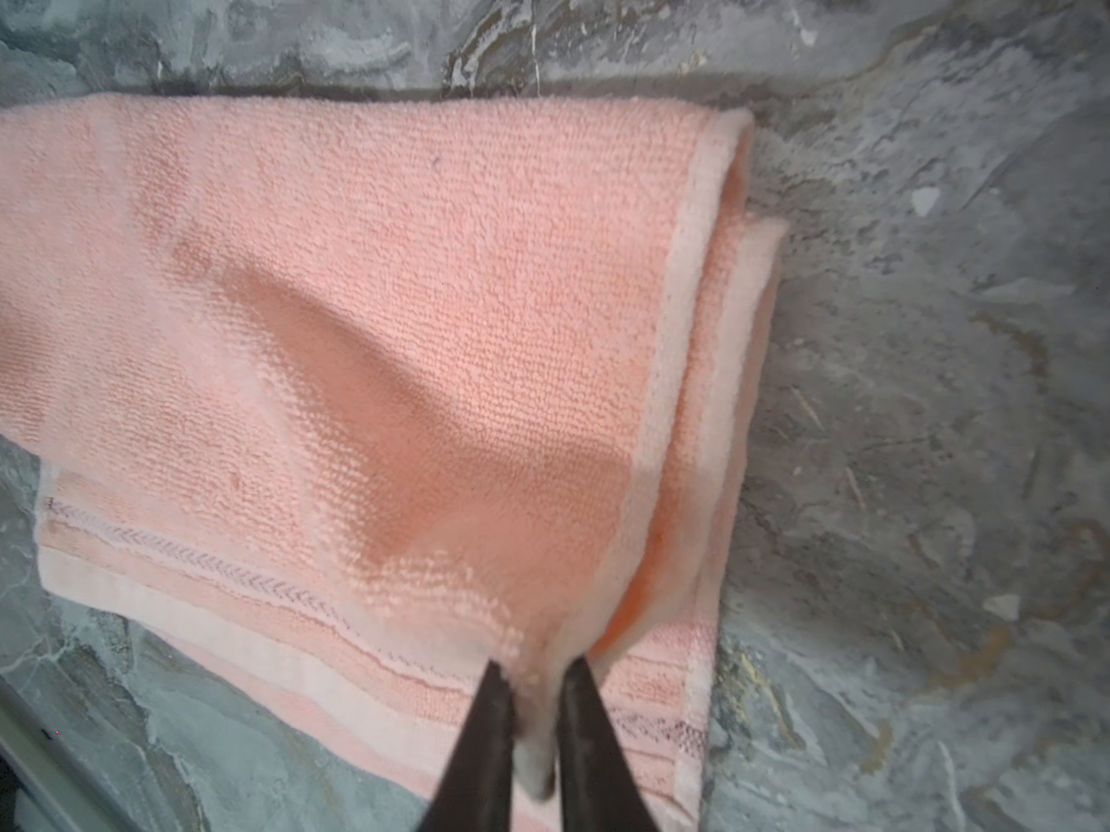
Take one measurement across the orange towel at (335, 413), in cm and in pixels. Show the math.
Physical size ≈ 21.2 cm
Edge pixels: (293, 724), (378, 104)
Size in the image = sqrt((378 - 293)^2 + (724 - 104)^2) = 626 px
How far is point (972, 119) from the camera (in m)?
0.101
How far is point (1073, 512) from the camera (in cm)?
9.7
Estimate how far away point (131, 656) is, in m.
0.238
